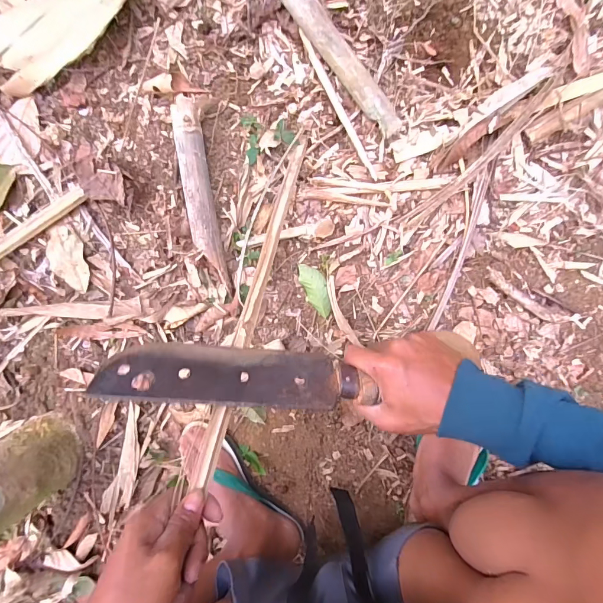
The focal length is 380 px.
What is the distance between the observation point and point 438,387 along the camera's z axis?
1.061 feet

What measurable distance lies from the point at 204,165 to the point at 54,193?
0.808ft

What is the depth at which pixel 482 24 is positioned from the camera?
0.48 metres

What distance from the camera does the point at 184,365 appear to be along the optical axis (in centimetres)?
35.3

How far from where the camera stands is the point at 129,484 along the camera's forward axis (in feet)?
1.94

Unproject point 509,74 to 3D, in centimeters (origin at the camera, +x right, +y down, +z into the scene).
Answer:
(26.7, -29.1, 48.1)

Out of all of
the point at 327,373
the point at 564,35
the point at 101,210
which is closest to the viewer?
the point at 327,373

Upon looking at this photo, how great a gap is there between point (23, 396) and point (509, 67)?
34.14 inches

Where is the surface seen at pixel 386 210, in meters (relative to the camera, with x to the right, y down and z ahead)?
(0.121, -0.129, 0.532)

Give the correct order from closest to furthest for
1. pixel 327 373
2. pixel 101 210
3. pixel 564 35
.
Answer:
pixel 327 373, pixel 564 35, pixel 101 210

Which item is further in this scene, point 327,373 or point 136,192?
point 136,192

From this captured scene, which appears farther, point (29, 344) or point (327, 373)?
point (29, 344)

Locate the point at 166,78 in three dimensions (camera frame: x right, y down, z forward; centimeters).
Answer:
(-18.9, -31.2, 52.5)

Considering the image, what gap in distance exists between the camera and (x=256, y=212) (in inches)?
21.43

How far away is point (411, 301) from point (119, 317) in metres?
0.45

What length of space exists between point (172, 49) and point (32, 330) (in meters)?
0.48

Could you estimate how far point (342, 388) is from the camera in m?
0.35

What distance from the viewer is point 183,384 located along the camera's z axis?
332mm

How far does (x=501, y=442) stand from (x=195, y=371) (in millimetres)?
273

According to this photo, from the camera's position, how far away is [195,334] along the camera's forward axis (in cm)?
58.4

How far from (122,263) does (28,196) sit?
0.18 m

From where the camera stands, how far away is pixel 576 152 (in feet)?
1.64

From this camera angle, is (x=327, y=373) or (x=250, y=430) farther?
(x=250, y=430)
